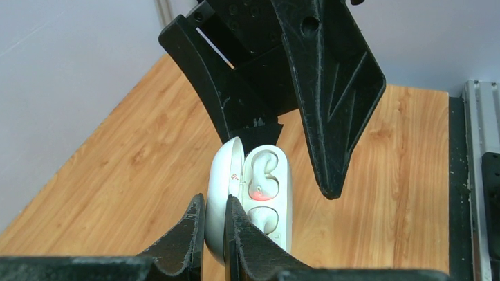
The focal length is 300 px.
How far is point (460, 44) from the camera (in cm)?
58.9
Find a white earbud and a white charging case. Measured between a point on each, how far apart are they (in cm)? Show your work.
White earbud: at (264, 187), depth ~ 14.9 cm
White charging case: at (232, 168), depth ~ 14.3 cm
Difference across the image ~ 1.9 cm
Depth difference = 14.9 - 14.3 = 0.6 cm
Distance = sqrt(difference across the image**2 + depth difference**2) = sqrt(1.9**2 + 0.6**2) = 2.0 cm
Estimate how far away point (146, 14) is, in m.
0.759
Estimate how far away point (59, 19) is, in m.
0.551
